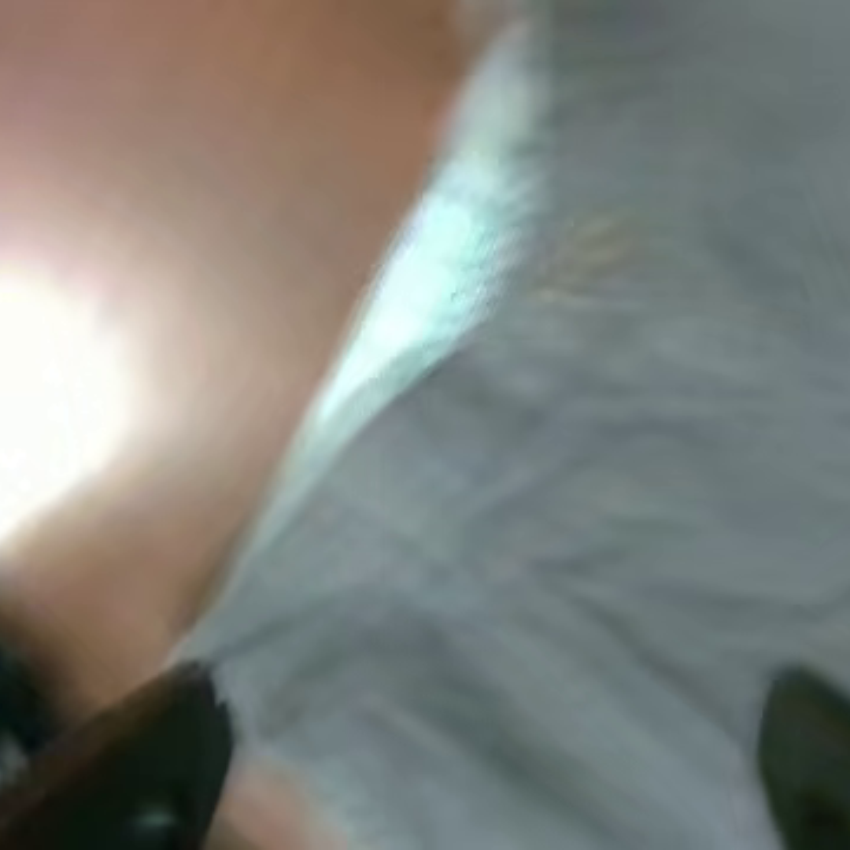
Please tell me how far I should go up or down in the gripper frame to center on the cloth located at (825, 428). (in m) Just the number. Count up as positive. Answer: -0.027
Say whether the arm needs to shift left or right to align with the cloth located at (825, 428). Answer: right
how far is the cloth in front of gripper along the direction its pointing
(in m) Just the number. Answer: 0.140
